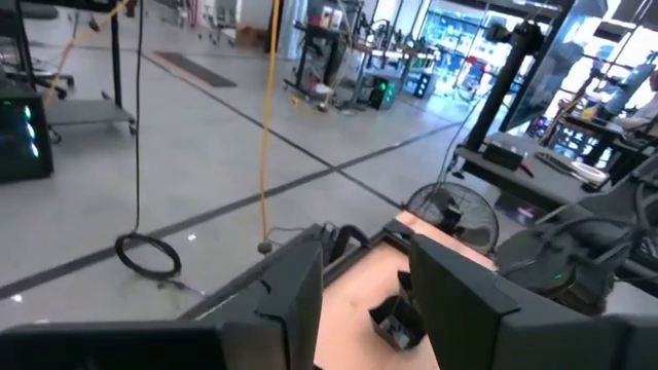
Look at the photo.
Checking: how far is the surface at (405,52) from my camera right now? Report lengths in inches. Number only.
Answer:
201.5
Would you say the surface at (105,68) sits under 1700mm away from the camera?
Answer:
No.
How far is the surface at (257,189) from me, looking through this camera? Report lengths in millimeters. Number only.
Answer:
2392
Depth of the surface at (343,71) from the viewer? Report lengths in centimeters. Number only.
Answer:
474.4
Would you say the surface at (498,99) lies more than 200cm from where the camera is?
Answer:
No.
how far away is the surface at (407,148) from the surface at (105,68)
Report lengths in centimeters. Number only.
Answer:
345.3
